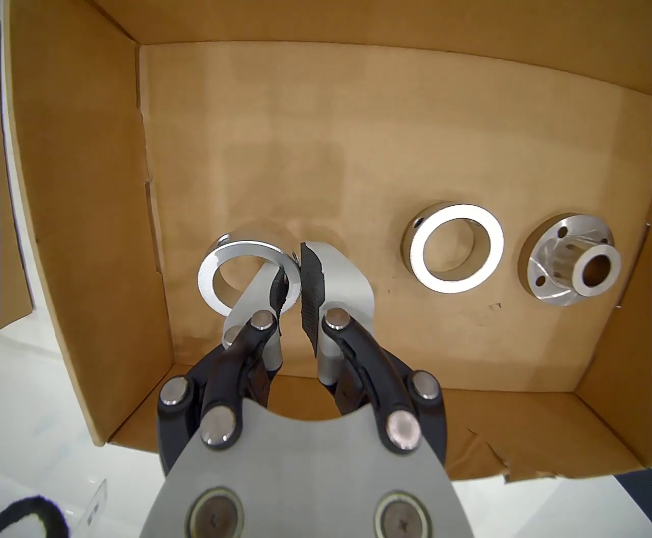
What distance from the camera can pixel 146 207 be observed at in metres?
0.145

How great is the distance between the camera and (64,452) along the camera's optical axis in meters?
0.235

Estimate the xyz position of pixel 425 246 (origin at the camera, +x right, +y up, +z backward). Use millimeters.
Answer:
(65, 9, -142)

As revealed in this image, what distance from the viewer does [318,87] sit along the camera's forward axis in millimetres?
122

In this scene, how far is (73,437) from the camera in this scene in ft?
0.734

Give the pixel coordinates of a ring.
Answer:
(206, 275)

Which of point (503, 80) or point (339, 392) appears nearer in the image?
point (339, 392)

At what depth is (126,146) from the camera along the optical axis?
0.125m

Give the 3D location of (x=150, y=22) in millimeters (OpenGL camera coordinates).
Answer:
(-76, 113, -105)

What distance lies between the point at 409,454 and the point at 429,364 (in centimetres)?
13.1

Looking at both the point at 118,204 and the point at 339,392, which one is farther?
the point at 118,204

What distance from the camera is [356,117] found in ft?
0.410

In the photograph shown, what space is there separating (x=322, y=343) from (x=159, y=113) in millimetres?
148

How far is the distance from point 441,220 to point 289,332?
0.116 metres

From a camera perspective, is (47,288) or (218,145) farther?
(218,145)

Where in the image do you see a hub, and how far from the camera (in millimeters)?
(548, 265), 130 millimeters

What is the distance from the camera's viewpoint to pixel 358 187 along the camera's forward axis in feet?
0.444

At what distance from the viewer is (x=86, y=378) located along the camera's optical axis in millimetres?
114

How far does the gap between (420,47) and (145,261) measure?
19.2 centimetres
